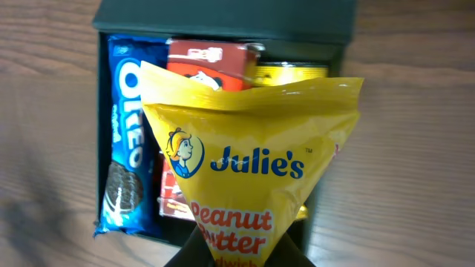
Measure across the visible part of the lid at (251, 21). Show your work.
True size ~ 19.7 cm
Endpoints: (93, 21), (352, 21)
Size in the image = 352 - 93 = 259 px
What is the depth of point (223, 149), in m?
0.076
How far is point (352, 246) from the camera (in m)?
0.254
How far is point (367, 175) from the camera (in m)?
0.240
